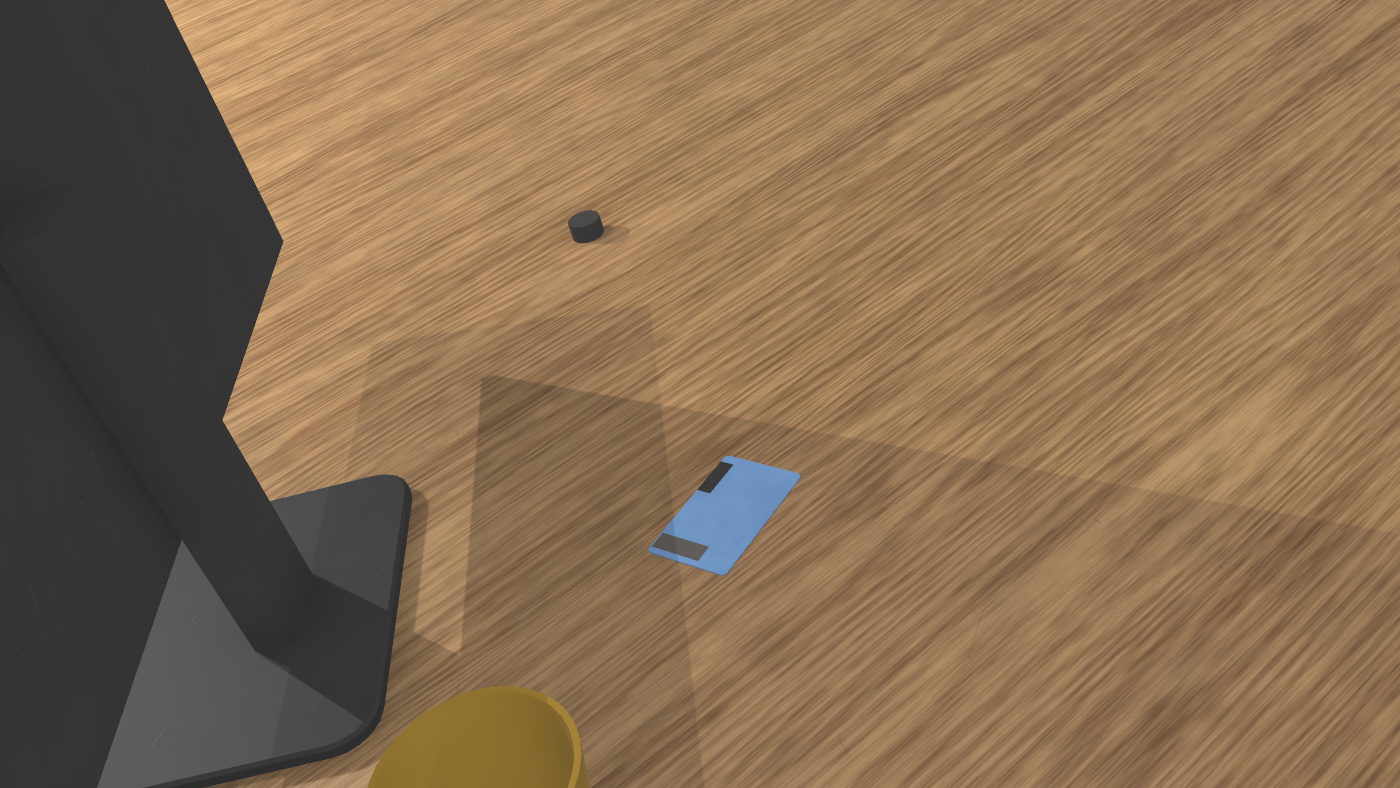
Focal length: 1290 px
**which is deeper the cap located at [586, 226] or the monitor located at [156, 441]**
cap

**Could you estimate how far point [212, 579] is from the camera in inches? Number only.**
27

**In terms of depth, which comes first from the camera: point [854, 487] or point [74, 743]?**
point [74, 743]

